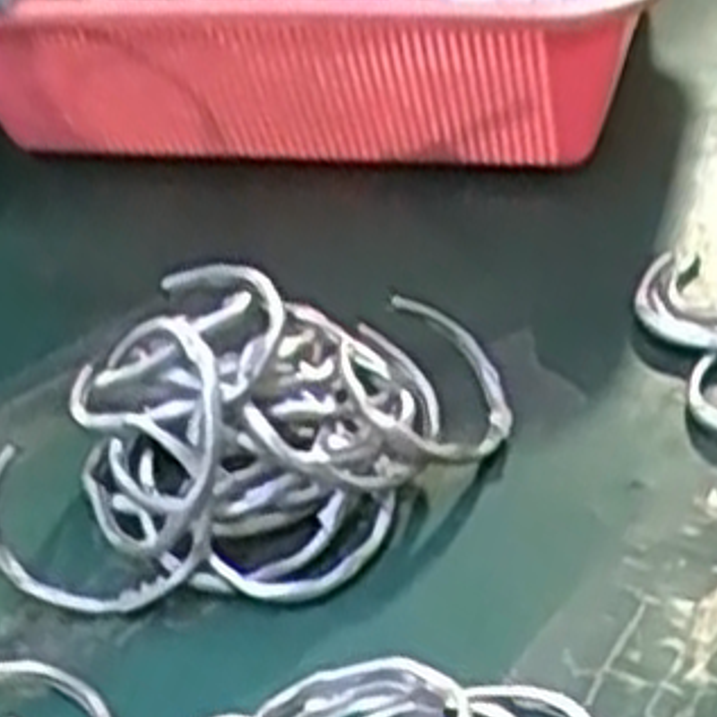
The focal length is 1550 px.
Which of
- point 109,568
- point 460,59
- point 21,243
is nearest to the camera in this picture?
point 109,568

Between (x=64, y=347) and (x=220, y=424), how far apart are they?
0.118 meters

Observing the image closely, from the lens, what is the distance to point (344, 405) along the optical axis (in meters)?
0.450

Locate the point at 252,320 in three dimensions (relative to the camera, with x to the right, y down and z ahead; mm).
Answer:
(-31, -11, 453)

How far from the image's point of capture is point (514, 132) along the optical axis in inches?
22.13

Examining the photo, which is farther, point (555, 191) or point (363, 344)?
point (555, 191)

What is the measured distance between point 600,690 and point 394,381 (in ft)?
0.400

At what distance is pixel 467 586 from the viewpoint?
428 millimetres

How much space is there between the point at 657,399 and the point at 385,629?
4.60 inches

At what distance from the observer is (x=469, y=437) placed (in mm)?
467

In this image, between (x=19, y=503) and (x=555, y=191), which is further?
(x=555, y=191)

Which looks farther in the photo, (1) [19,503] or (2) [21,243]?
(2) [21,243]

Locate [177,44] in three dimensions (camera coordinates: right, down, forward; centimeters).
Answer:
(-6.4, -11.0, 56.5)

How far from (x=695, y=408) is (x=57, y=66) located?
272 millimetres

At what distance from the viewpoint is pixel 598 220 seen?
1.796ft

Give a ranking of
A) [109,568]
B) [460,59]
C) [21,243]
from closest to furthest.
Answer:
[109,568] < [460,59] < [21,243]

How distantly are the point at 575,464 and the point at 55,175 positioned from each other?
27.7cm

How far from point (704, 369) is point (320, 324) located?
0.391ft

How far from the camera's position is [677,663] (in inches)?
15.51

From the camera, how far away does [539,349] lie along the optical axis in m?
0.500

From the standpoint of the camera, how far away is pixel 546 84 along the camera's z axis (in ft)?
1.760

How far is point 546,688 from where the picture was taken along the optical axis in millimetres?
391

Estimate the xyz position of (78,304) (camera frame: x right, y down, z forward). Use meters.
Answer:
(-0.098, -0.018, 0.548)
